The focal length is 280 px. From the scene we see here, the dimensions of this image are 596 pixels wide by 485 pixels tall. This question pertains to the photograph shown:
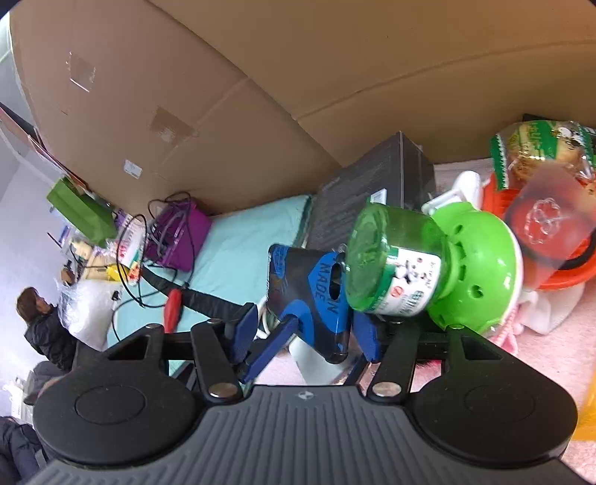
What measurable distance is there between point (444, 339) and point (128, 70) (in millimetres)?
364

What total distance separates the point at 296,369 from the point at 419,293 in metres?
0.207

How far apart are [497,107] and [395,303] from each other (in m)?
0.164

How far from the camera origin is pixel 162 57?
0.196m

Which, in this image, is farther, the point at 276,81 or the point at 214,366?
the point at 276,81

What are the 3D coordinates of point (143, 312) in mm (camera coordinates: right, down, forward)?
(-421, 166, 617)

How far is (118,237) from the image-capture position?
2.976 feet

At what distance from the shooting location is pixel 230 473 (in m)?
0.034

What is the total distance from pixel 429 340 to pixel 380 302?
22 mm

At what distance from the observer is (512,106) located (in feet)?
0.439

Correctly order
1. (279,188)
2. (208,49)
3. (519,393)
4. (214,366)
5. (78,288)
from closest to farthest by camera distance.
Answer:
(519,393) → (214,366) → (208,49) → (279,188) → (78,288)

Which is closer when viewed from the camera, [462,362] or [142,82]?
[462,362]

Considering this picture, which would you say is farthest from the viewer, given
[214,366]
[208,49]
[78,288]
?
[78,288]

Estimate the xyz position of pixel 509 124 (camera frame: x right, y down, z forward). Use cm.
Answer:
(14.9, -9.0, 14.7)

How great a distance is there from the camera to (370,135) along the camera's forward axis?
22.4cm

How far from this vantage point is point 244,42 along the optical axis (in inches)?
6.60

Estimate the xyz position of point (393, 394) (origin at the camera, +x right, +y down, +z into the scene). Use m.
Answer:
(0.020, 0.033, 0.055)

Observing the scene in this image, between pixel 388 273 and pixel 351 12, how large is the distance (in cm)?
15.9

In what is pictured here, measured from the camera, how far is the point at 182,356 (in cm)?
8.0

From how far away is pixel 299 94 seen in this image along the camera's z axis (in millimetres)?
206

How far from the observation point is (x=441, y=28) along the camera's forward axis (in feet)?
0.366

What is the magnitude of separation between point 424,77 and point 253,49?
13.0cm

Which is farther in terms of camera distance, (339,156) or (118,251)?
(118,251)
